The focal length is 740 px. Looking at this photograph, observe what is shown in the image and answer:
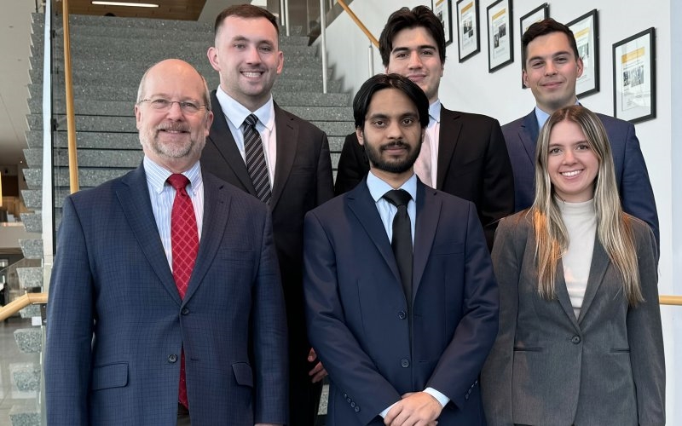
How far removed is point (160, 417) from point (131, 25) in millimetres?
6714

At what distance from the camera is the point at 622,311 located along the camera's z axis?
202 centimetres

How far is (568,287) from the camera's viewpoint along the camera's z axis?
6.74ft

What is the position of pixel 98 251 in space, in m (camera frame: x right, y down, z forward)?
(-0.58, 0.09, 1.75)

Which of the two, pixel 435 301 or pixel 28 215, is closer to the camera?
pixel 435 301

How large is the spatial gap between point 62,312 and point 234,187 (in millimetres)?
547

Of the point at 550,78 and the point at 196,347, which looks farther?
the point at 550,78

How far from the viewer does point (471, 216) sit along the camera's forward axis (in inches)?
80.6

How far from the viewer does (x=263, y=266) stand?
74.1 inches

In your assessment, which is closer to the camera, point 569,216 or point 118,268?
point 118,268

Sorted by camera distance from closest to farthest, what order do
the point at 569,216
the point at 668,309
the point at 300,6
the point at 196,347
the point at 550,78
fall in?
the point at 196,347 → the point at 569,216 → the point at 550,78 → the point at 668,309 → the point at 300,6

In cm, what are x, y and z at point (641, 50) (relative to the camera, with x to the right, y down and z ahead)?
(143, -77, 351)

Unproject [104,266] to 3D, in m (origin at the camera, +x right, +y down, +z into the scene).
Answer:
(-0.56, 0.13, 1.74)

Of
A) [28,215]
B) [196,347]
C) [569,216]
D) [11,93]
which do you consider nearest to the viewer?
[196,347]

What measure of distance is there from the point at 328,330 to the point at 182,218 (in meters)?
0.47

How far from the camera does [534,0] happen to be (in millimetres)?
4430

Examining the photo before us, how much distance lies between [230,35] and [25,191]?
3.03m

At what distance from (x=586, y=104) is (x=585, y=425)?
93.4 inches

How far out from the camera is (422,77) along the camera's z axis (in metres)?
2.47

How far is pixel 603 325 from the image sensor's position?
6.57 ft

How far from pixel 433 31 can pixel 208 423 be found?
1.51m

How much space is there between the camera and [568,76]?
266 centimetres

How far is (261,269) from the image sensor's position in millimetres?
1881
